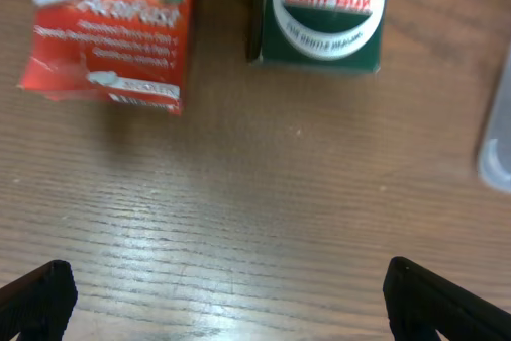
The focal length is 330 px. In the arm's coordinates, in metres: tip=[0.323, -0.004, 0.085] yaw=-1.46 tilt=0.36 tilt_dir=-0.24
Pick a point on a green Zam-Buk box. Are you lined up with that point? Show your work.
Green Zam-Buk box: pixel (318, 12)
Going straight down, the gripper lands at: (198, 198)
Gap right in the image ≈ 0.055 m
Gap up in the image ≈ 0.098 m
Image right, in the arm's axes = (cos(yaw), sin(yaw)) = (cos(-1.46), sin(-1.46)) = (0.111, -0.994)
Image up, in the arm's axes = (-sin(yaw), cos(yaw)) = (0.994, 0.111)
Move = gap right · image right + gap up · image up = 0.055 · (0.111, -0.994) + 0.098 · (0.994, 0.111) = (0.104, -0.044) m
Goal = tip + move = (0.323, -0.004) + (0.104, -0.044) = (0.427, -0.048) m
Distance to move = √(0.104² + (-0.044)²) = 0.113 m
Lined up (within 0.02 m)? 0.113 ≥ 0.02, so no
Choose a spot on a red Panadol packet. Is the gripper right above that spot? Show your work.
Red Panadol packet: pixel (110, 33)
Going straight down, the gripper lands at: (198, 198)
Gap right in the image ≈ -0.039 m
Gap up in the image ≈ 0.081 m
Image right, in the arm's axes = (cos(yaw), sin(yaw)) = (cos(-1.46), sin(-1.46)) = (0.111, -0.994)
Image up, in the arm's axes = (-sin(yaw), cos(yaw)) = (0.994, 0.111)
Move = gap right · image right + gap up · image up = -0.039 · (0.111, -0.994) + 0.081 · (0.994, 0.111) = (0.076, 0.048) m
Goal = tip + move = (0.323, -0.004) + (0.076, 0.048) = (0.399, 0.044) m
Distance to move = √(0.076² + 0.048²) = 0.090 m
Lined up (within 0.02 m)? 0.090 ≥ 0.02, so no
